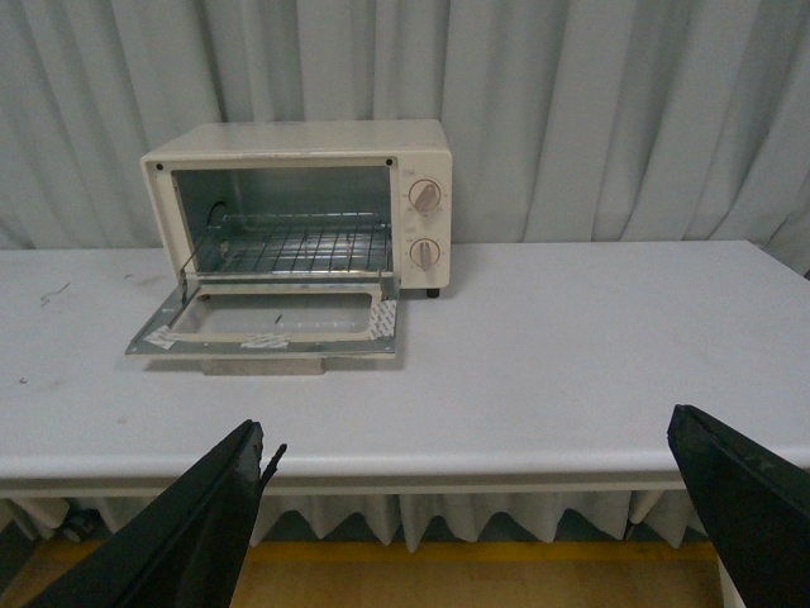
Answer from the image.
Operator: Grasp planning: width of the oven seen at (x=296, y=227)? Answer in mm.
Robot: I'd estimate 347 mm.
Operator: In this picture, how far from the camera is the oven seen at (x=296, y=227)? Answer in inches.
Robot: Depth: 29.7 in.
